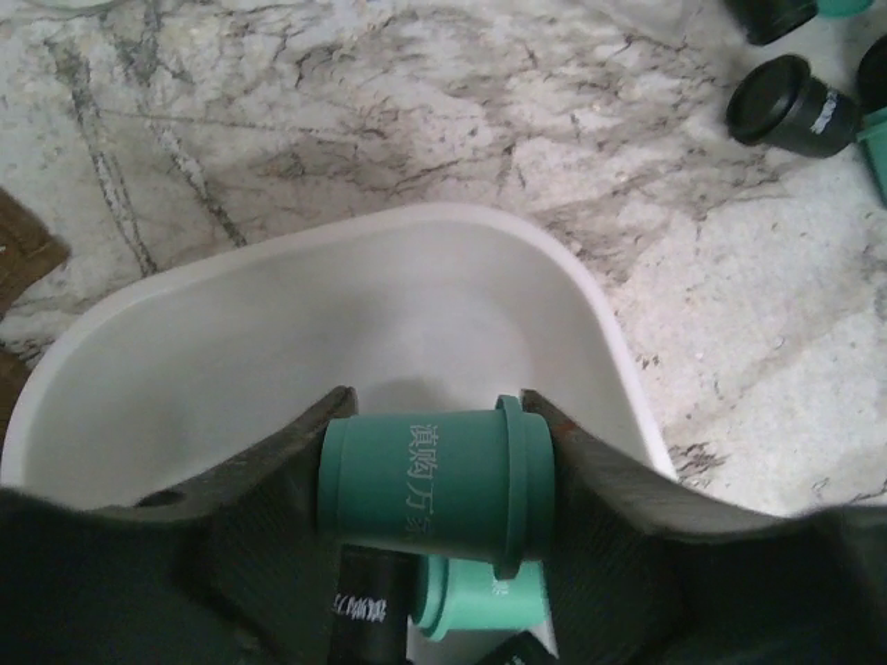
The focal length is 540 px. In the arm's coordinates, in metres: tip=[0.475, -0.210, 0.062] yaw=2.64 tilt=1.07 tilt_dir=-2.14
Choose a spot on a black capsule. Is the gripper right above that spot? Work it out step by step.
Black capsule: pixel (367, 610)
Going straight down, the gripper lands at: (409, 409)
Error right in the picture ≈ -0.013 m
Error up in the picture ≈ -0.061 m
Picture right, in the arm's axes = (cos(yaw), sin(yaw)) = (cos(2.64), sin(2.64)) = (-0.877, 0.481)
Picture up, in the arm's axes = (-sin(yaw), cos(yaw)) = (-0.481, -0.877)
Move = error right × picture right + error up × picture up = -0.013 × (-0.877, 0.481) + (-0.061) × (-0.481, -0.877) = (0.041, 0.047) m
Target = tip + move = (0.475, -0.210) + (0.041, 0.047) = (0.516, -0.163) m
Length of the move = √(0.041² + 0.047²) = 0.062 m
Lined up (within 0.02 m)? 0.062 ≥ 0.02, so no
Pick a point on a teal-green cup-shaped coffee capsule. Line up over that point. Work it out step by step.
Teal-green cup-shaped coffee capsule: pixel (416, 478)
Going straight down, the gripper lands at: (409, 409)
Error right in the picture ≈ -0.003 m
Error up in the picture ≈ -0.018 m
Picture right, in the arm's axes = (cos(yaw), sin(yaw)) = (cos(2.64), sin(2.64)) = (-0.877, 0.481)
Picture up, in the arm's axes = (-sin(yaw), cos(yaw)) = (-0.481, -0.877)
Move = error right × picture right + error up × picture up = -0.003 × (-0.877, 0.481) + (-0.018) × (-0.481, -0.877) = (0.011, 0.014) m
Target = tip + move = (0.475, -0.210) + (0.011, 0.014) = (0.486, -0.196) m
Length of the move = √(0.011² + 0.014²) = 0.018 m
Lined up before moving (within 0.02 m)? 0.018 < 0.02, so yes
